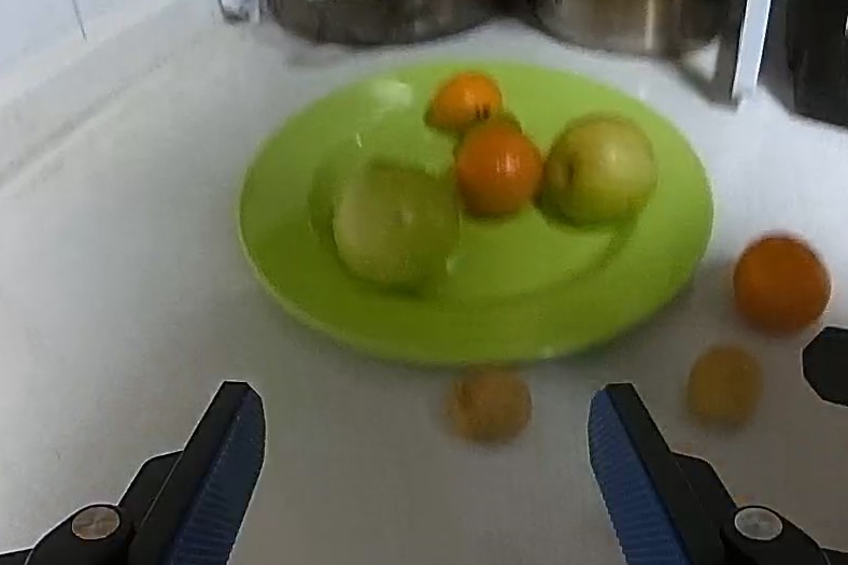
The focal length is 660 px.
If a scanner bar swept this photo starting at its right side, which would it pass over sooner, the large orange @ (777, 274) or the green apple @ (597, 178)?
the large orange
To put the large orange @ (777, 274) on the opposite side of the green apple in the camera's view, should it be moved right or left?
left
